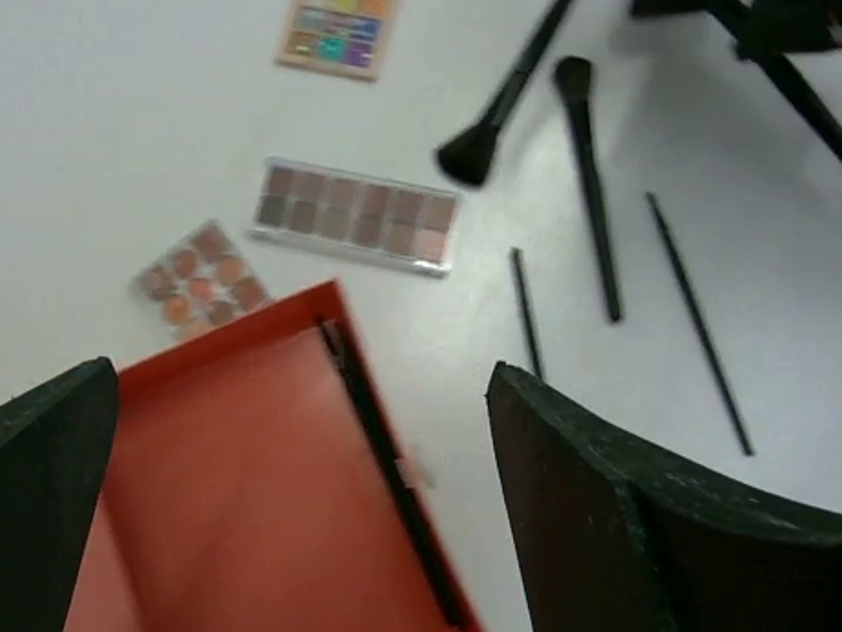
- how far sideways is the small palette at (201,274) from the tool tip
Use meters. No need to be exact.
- Best guess: 0.08 meters to the left.
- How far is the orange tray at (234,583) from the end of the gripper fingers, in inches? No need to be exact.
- My estimate: 9 inches.
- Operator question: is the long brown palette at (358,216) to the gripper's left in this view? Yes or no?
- no
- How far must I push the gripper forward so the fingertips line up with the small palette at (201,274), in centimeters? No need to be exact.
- Still 22 centimeters.
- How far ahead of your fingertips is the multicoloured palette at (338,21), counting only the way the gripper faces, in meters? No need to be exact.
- 0.37 meters forward.
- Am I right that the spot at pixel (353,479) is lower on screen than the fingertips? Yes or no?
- Yes.
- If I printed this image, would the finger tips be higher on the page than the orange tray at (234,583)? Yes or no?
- Yes.
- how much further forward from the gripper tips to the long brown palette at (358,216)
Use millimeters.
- 248 millimeters along the approach axis.
